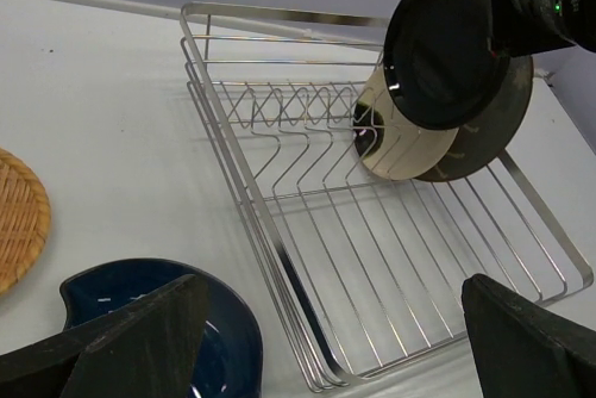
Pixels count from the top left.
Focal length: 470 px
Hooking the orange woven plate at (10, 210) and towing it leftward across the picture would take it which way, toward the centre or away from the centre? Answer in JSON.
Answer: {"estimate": "away from the centre"}
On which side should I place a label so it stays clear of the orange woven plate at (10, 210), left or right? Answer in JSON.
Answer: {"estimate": "right"}
